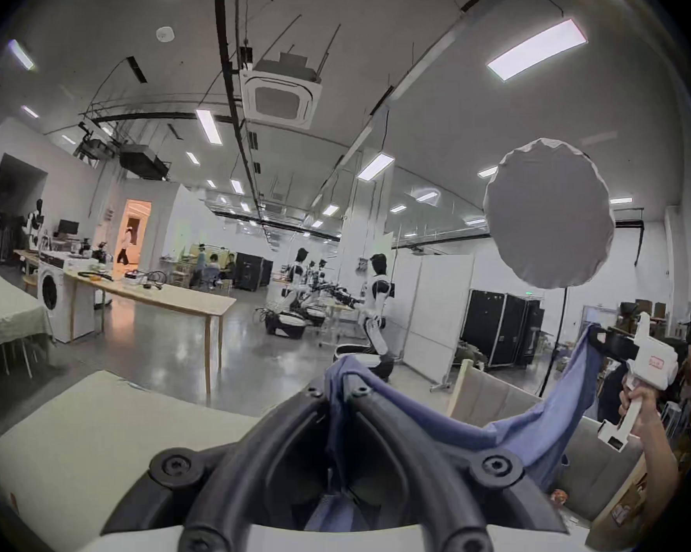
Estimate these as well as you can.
Find the distance between point 520,328 and the camera. Answer in feet. No need to be exact.
Answer: 12ft.
Point 517,195 is how far from the camera, in feet? No need to be exact.
Answer: 3ft.
From the camera's point of view, is point 174,441 or point 487,135 farther away?
Answer: Point 487,135.
How much extra depth does point 420,192 have over point 441,404, in feet? No need to be exact.
Answer: 18ft.
How far does the camera sit from point 438,118, in feet? No need to be exact.
Answer: 13ft.
Between point 438,118 and point 520,328, what's the distance, in feet? No need to be exact.
Answer: 16ft.
